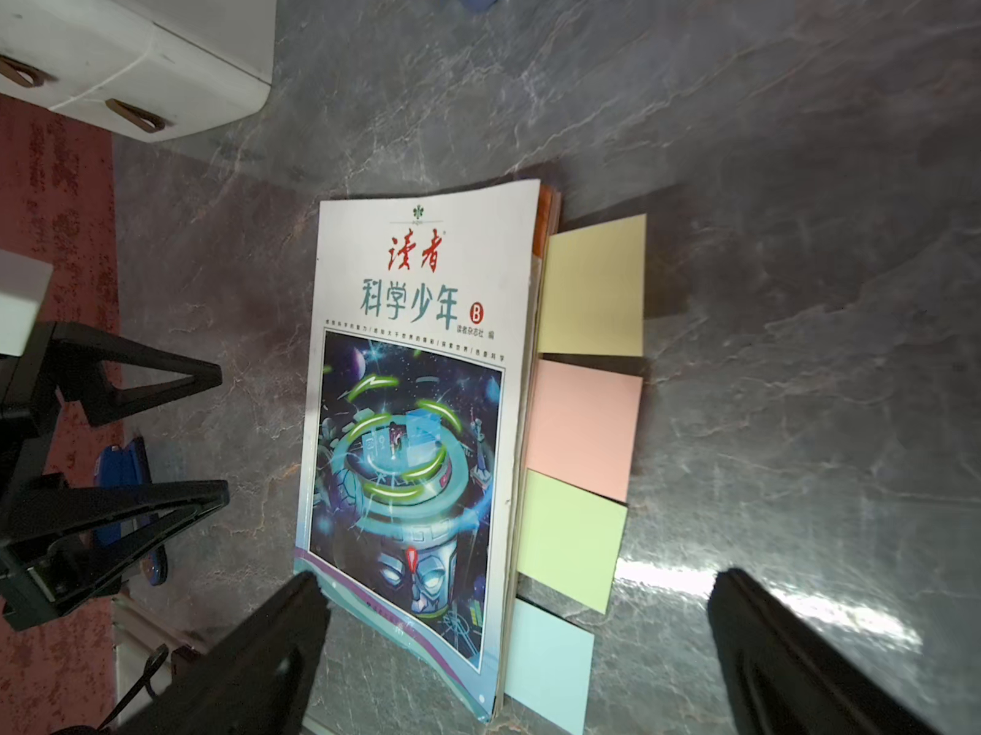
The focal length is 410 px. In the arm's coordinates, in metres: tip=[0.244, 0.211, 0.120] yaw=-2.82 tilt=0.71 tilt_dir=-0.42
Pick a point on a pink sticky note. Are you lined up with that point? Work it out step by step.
Pink sticky note: pixel (584, 414)
Spot straight below the gripper: (645, 482)
Gap right in the picture ≈ -0.028 m
Gap up in the picture ≈ 0.028 m
Picture right, in the arm's axes = (cos(yaw), sin(yaw)) = (cos(-2.82), sin(-2.82)) = (-0.949, -0.316)
Picture up, in the arm's axes = (-sin(yaw), cos(yaw)) = (0.316, -0.949)
Move = gap right × picture right + gap up × picture up = -0.028 × (-0.949, -0.316) + 0.028 × (0.316, -0.949) = (0.035, -0.018) m
Goal = tip + move = (0.244, 0.211) + (0.035, -0.018) = (0.279, 0.193) m
Distance to move = √(0.035² + (-0.018)²) = 0.039 m
Lined up (within 0.02 m)? 0.039 ≥ 0.02, so no
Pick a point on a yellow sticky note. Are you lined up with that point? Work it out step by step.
Yellow sticky note: pixel (591, 297)
Spot straight below the gripper: (645, 482)
Gap right in the picture ≈ -0.025 m
Gap up in the picture ≈ 0.080 m
Picture right, in the arm's axes = (cos(yaw), sin(yaw)) = (cos(-2.82), sin(-2.82)) = (-0.949, -0.316)
Picture up, in the arm's axes = (-sin(yaw), cos(yaw)) = (0.316, -0.949)
Move = gap right × picture right + gap up × picture up = -0.025 × (-0.949, -0.316) + 0.080 × (0.316, -0.949) = (0.049, -0.068) m
Goal = tip + move = (0.244, 0.211) + (0.049, -0.068) = (0.293, 0.143) m
Distance to move = √(0.049² + (-0.068)²) = 0.084 m
Lined up (within 0.02 m)? 0.084 ≥ 0.02, so no
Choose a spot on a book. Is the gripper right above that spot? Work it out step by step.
Book: pixel (428, 266)
Spot straight below the gripper: (645, 482)
Gap right in the picture ≈ -0.129 m
Gap up in the picture ≈ 0.104 m
Picture right, in the arm's axes = (cos(yaw), sin(yaw)) = (cos(-2.82), sin(-2.82)) = (-0.949, -0.316)
Picture up, in the arm's axes = (-sin(yaw), cos(yaw)) = (0.316, -0.949)
Move = gap right × picture right + gap up × picture up = -0.129 × (-0.949, -0.316) + 0.104 × (0.316, -0.949) = (0.155, -0.058) m
Goal = tip + move = (0.244, 0.211) + (0.155, -0.058) = (0.399, 0.153) m
Distance to move = √(0.155² + (-0.058)²) = 0.165 m
Lined up (within 0.02 m)? 0.165 ≥ 0.02, so no
